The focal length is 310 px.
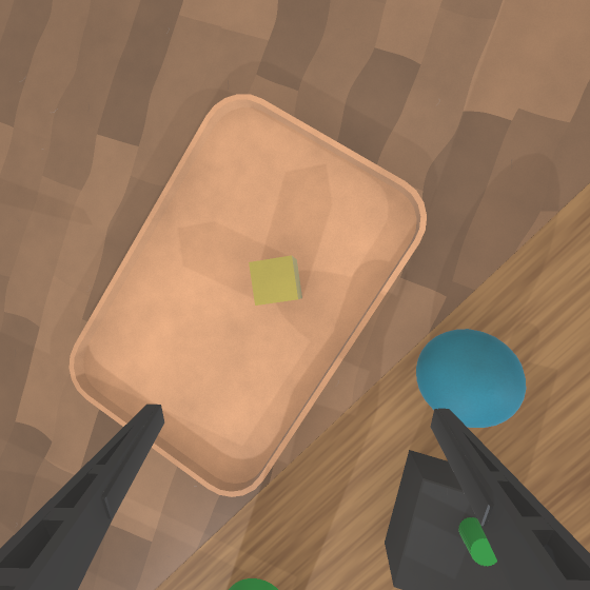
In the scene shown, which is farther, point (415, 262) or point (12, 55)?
point (12, 55)

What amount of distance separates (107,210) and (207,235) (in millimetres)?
86

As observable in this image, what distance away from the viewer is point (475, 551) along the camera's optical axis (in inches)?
6.47

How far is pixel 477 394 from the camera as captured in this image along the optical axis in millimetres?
157

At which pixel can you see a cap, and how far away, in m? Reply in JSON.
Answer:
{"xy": [476, 542], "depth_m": 0.164}

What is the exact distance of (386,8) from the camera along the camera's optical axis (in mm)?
214

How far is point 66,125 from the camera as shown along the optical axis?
0.804ft

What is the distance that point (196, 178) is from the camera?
0.229m

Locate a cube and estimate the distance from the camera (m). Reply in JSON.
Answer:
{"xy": [275, 280], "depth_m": 0.195}

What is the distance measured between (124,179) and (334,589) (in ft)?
1.134

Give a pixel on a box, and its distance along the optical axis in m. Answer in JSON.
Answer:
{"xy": [433, 532], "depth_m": 0.182}

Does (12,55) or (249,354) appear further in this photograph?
(12,55)

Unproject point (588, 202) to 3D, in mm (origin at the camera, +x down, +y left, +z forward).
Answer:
(-60, -192, 200)

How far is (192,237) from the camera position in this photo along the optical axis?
0.756 feet

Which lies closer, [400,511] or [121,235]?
[400,511]

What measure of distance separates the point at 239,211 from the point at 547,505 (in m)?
0.293

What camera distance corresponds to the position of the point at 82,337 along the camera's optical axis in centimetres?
23.2

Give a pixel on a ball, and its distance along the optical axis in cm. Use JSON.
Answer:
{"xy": [471, 377], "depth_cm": 15.9}

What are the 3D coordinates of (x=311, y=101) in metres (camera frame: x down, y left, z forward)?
(-0.140, -0.012, 0.222)

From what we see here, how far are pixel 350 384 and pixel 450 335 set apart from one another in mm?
77

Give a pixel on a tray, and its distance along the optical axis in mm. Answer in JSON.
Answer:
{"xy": [202, 297], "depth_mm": 230}

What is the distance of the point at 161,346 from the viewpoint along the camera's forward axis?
0.235m
